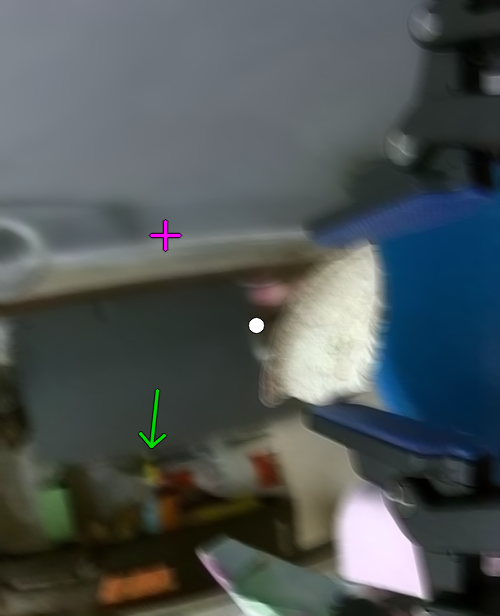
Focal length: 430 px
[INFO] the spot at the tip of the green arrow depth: 106.9cm
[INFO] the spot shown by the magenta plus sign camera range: 85.9cm
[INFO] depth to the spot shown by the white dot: 107.6cm
